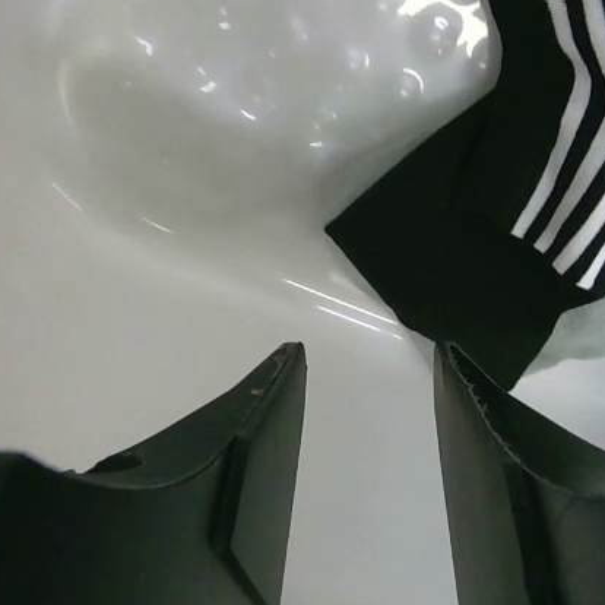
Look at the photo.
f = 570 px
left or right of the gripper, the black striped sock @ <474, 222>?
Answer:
Right
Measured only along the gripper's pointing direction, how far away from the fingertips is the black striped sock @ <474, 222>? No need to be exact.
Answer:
0.04 m
